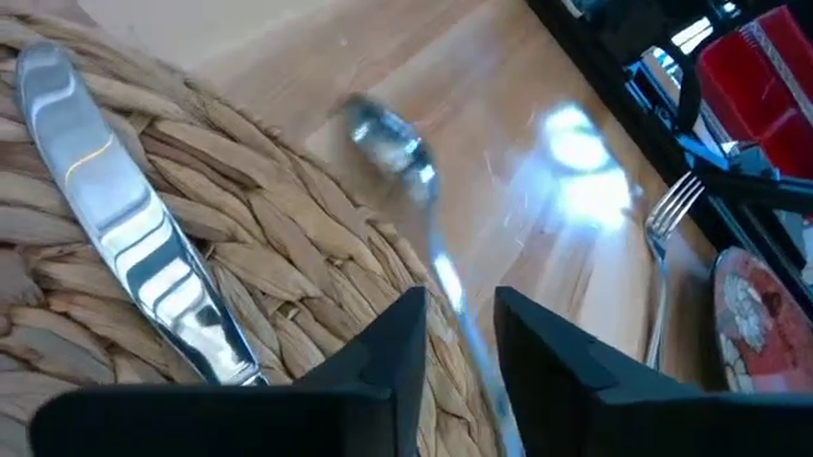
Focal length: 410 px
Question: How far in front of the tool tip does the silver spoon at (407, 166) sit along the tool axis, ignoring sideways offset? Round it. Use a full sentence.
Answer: The forward offset of the silver spoon at (407, 166) from the gripper's fingertips along the tool axis is 9 cm.

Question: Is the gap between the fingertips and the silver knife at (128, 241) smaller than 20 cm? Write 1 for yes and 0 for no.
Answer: 1

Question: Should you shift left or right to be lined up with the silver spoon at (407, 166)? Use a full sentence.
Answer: Compared with the jaws, the silver spoon at (407, 166) is off to the left.

